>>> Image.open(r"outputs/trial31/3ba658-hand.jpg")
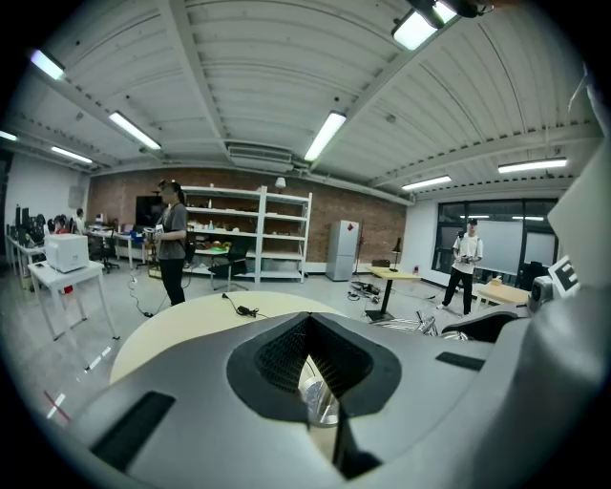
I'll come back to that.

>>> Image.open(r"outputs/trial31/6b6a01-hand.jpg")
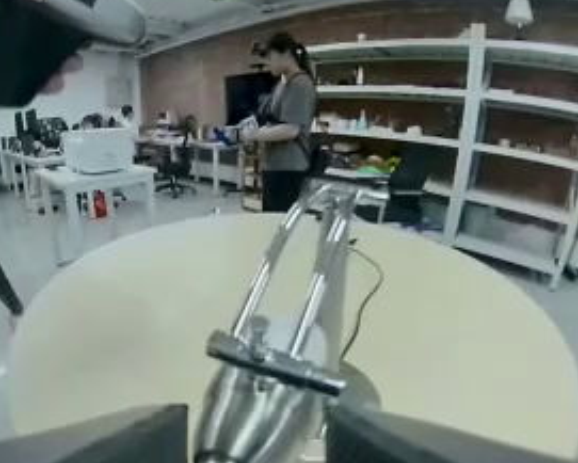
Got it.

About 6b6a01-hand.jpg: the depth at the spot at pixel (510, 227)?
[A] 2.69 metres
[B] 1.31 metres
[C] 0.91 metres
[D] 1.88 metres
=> A
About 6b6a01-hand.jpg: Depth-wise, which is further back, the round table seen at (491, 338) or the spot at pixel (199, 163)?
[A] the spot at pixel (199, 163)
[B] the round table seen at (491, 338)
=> A
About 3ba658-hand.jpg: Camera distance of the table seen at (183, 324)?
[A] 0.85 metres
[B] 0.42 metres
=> B
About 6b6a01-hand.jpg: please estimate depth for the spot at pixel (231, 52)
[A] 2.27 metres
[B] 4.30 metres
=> B
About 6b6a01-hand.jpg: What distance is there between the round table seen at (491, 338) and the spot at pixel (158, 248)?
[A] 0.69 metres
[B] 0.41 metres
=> A
